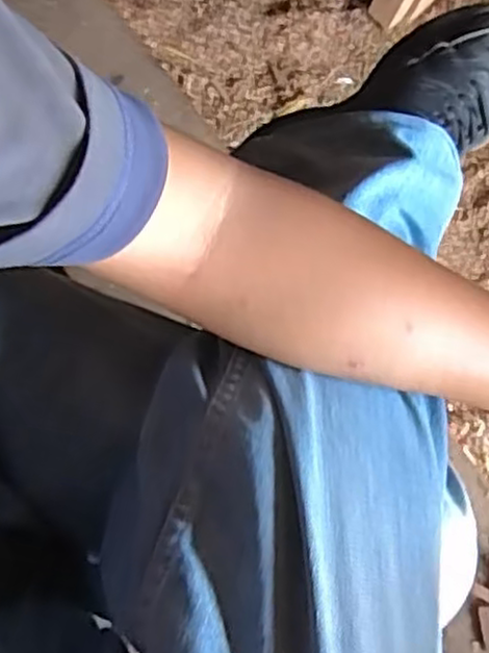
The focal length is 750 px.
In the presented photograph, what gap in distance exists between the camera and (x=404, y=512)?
0.354 metres

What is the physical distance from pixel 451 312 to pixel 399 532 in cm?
10.6

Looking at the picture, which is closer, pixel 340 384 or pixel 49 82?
pixel 49 82

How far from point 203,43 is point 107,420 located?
80.2 cm

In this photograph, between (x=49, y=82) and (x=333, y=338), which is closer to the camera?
(x=49, y=82)

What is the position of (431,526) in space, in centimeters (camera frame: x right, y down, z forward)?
(8.7, 9.1, 35.7)

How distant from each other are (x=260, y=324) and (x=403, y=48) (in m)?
0.316

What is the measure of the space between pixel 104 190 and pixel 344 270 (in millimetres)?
119

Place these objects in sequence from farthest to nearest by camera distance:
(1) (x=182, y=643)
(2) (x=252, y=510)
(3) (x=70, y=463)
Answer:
(3) (x=70, y=463)
(2) (x=252, y=510)
(1) (x=182, y=643)

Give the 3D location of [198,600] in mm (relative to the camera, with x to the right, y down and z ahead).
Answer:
(-17, 103, 299)

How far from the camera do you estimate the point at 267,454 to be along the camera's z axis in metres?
0.338

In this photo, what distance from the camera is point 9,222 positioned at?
31.1 centimetres

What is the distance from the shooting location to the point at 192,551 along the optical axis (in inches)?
12.45

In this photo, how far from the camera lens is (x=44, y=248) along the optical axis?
12.80 inches

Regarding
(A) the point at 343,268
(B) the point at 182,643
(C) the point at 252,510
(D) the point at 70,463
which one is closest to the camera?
(B) the point at 182,643

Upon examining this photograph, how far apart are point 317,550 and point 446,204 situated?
27.4 cm

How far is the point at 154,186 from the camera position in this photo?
32.6 cm

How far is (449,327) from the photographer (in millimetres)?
369

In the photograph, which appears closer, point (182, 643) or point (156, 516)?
point (182, 643)

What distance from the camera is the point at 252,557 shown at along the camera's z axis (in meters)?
0.311

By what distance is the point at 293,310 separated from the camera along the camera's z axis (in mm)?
356

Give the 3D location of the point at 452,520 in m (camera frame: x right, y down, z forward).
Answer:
(0.122, 0.112, 0.452)

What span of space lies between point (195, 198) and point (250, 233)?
31mm
